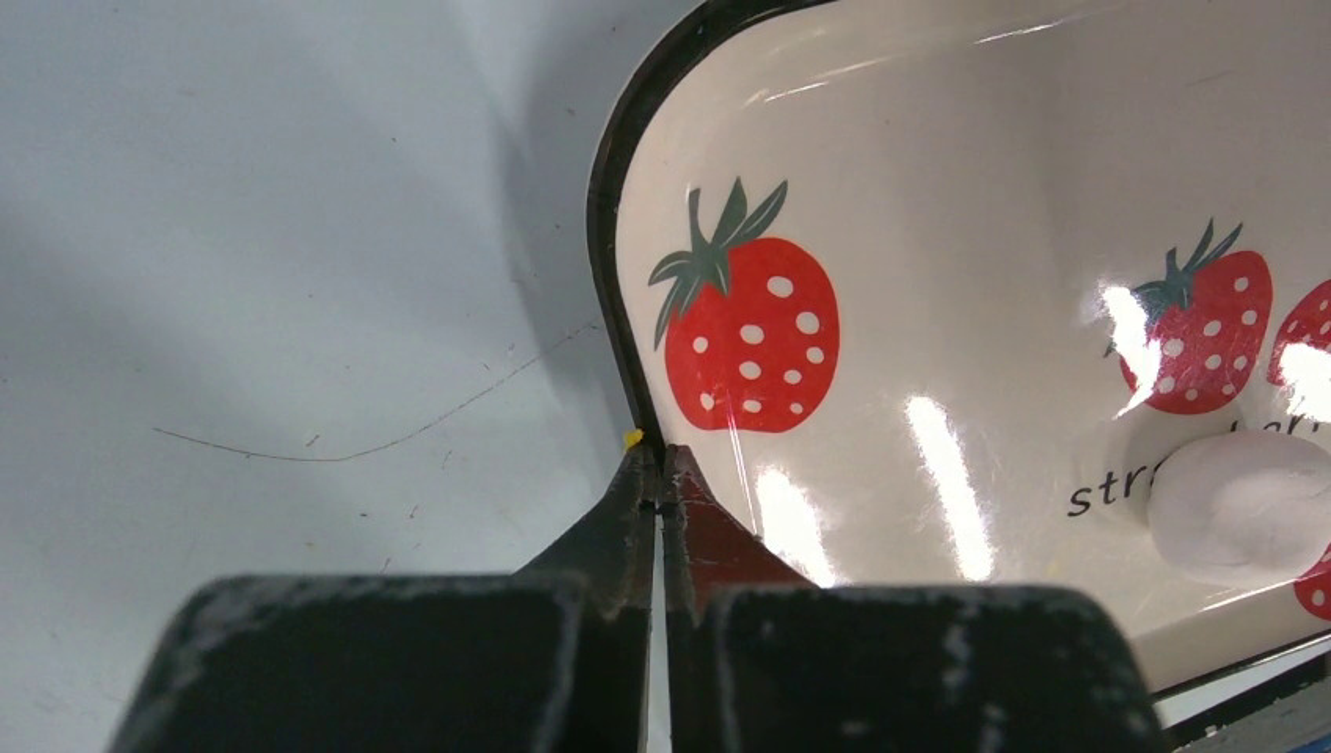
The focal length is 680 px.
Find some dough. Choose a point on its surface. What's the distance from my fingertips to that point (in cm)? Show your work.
Where the fingertips would meet: pixel (663, 464), depth ≈ 14.9 cm
Dough: pixel (1240, 493), depth ≈ 19.0 cm
Ahead = object depth - fingertip depth = 19.0 - 14.9 = 4.1 cm
Right of the fingertips ≈ 16.4 cm
Down from the fingertips ≈ 1.4 cm
Straight-line distance = √(ahead² + right² + down²) = √(4.1² + 16.4² + 1.4²) = 17.0 cm
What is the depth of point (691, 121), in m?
0.13
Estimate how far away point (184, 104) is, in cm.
11.4
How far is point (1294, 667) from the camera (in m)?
0.30
